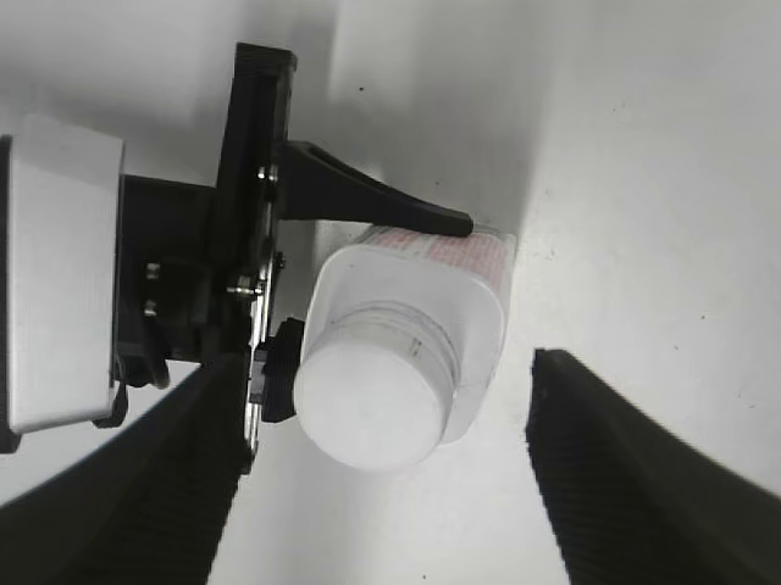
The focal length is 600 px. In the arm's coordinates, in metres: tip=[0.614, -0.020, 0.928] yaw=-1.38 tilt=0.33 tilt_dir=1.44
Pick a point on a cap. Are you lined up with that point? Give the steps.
Cap: pixel (365, 408)
Going straight down, the gripper lands at: (414, 349)
Offset right in the image: about -0.010 m
Offset up in the image: about -0.014 m
Image right, in the arm's axes = (cos(yaw), sin(yaw)) = (cos(-1.38), sin(-1.38)) = (0.190, -0.982)
Image up, in the arm's axes = (-sin(yaw), cos(yaw)) = (0.982, 0.190)
Move = offset right * image right + offset up * image up = -0.010 * (0.190, -0.982) + (-0.014) * (0.982, 0.190) = (-0.016, 0.007) m
New position = tip + move = (0.614, -0.020) + (-0.016, 0.007) = (0.598, -0.013) m
Distance to move = sqrt((-0.016)^2 + 0.007^2) = 0.017 m
Lined up (within 0.02 m)? 0.017 < 0.02, so yes
